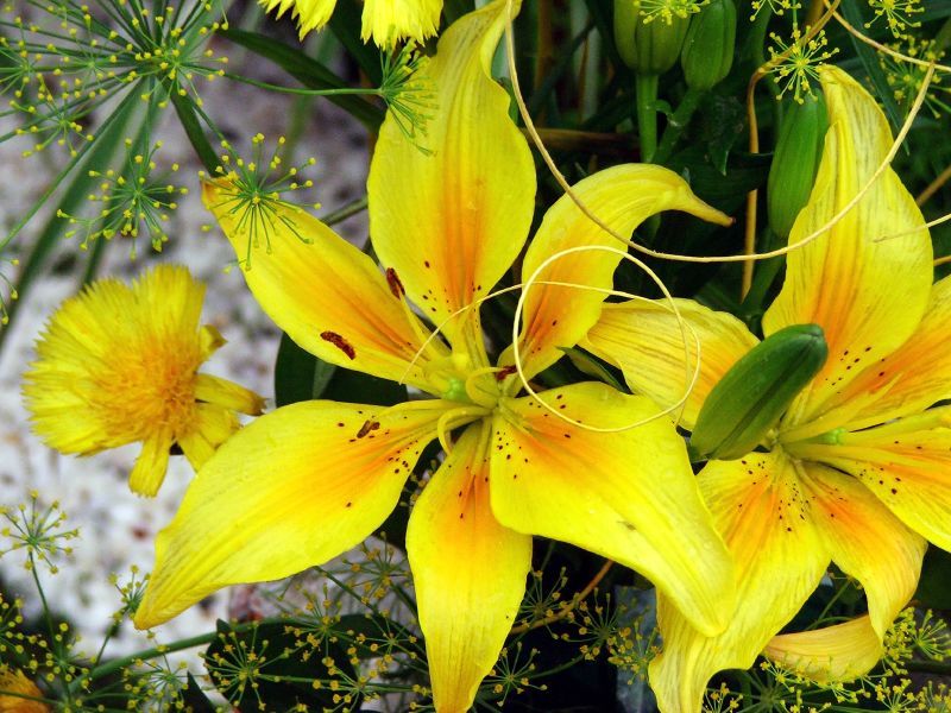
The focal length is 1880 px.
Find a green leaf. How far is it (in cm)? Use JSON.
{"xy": [309, 74], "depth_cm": 63.1}
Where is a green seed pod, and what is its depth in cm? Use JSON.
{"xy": [795, 163], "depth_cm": 52.5}
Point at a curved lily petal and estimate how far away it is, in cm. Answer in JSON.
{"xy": [852, 252], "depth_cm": 52.7}
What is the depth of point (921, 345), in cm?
53.7
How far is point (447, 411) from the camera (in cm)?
55.8
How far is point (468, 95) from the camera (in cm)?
53.4
